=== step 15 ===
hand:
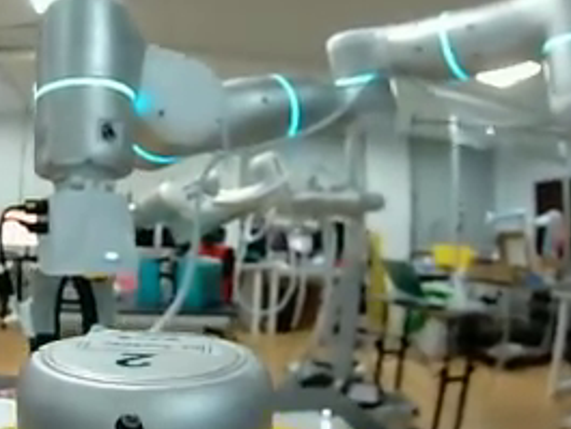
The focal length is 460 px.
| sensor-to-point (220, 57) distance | 3.91 metres. |
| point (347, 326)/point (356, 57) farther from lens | Point (347, 326). |
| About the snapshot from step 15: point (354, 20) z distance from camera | 3.24 metres. |
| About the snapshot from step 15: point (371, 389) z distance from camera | 2.04 metres. |
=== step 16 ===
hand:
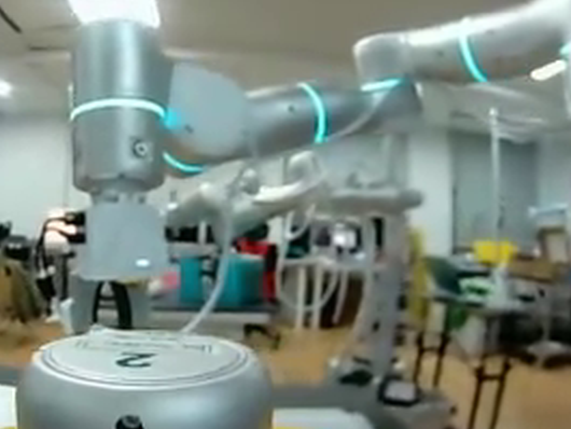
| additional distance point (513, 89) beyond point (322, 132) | 3.63 metres. |
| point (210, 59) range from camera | 3.99 metres. |
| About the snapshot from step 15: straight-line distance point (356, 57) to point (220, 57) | 3.48 metres. |
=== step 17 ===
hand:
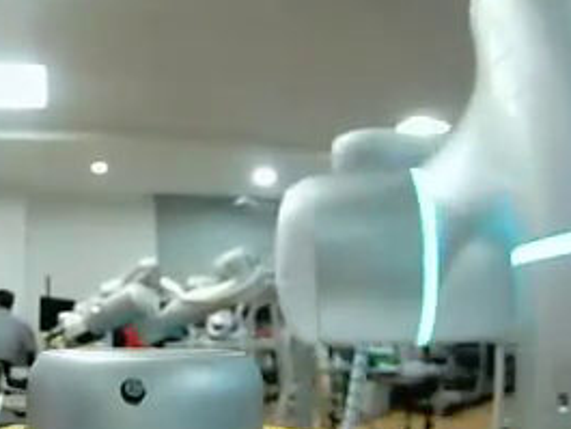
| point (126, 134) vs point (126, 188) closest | Point (126, 134). |
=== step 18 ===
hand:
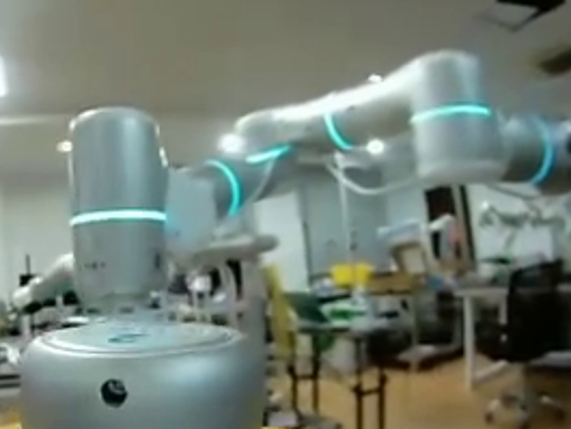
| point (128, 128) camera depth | 0.42 metres. |
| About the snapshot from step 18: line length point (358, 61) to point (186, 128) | 1.81 metres. |
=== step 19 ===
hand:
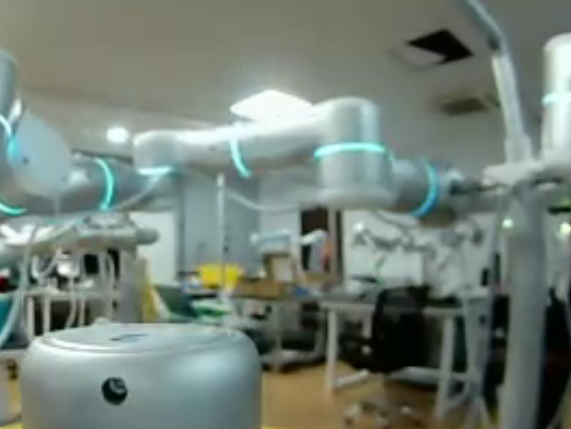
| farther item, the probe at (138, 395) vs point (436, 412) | Point (436, 412). |
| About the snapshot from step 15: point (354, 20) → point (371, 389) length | 2.55 metres. |
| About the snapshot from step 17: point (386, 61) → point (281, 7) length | 0.98 metres. |
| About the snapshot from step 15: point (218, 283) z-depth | 1.57 metres. |
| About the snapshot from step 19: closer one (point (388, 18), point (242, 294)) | Point (388, 18). |
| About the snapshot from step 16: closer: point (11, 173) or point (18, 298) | Point (18, 298). |
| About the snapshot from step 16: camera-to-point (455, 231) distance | 4.52 metres. |
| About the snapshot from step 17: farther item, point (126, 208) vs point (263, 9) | Point (126, 208). |
